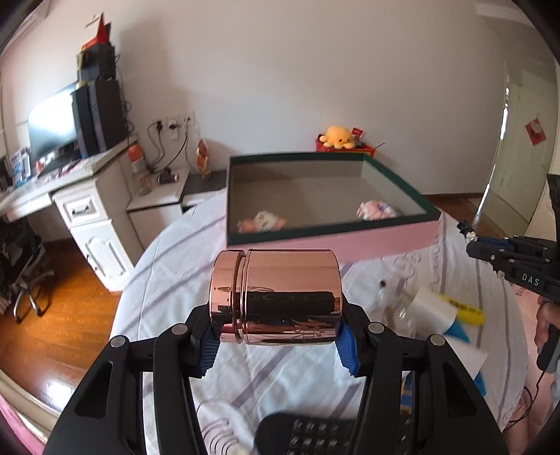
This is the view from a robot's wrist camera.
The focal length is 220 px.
For this image, determine the depth of the pink box at (337, 241). Use inches. 9
Which is nearer to the camera, would you say: the point at (233, 126) or the point at (457, 222)? point at (457, 222)
Identify the one closer to the camera: the shiny rose-gold metal canister at (277, 298) or the point at (428, 167). shiny rose-gold metal canister at (277, 298)
how far apart the shiny rose-gold metal canister at (277, 298) and the pink box at (337, 241)
Use inches. 6
How far is the point at (391, 182) from me, looking through this camera, in inches? 14
Find the distance between the point at (223, 285) and the point at (339, 165). Use inches. 16
How far is the point at (233, 126) located from the point at (196, 115), in inches? 9
